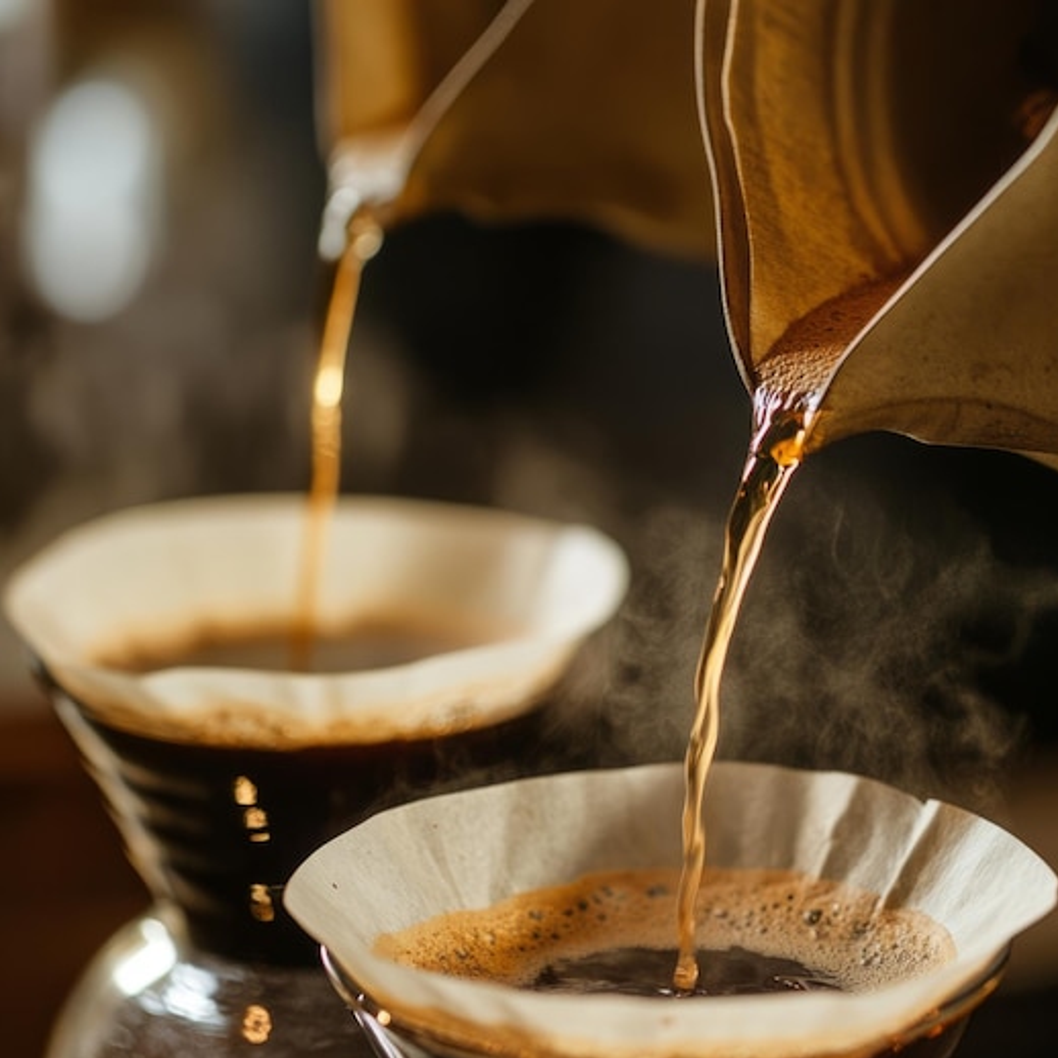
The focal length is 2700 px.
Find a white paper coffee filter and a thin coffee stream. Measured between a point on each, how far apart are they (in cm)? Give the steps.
White paper coffee filter: pixel (648, 836), depth ≈ 49.3 cm
Thin coffee stream: pixel (722, 626), depth ≈ 46.0 cm
Gap in the image plane ≈ 4.0 cm
Depth gap = 49.3 − 46.0 = 3.3 cm
Total distance = √(gap in the image plane² + depth gap²) = √(4.0² + 3.3²) = 5.2 cm
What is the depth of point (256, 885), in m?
0.551
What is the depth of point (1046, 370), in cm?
42.4
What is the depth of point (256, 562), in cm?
67.8
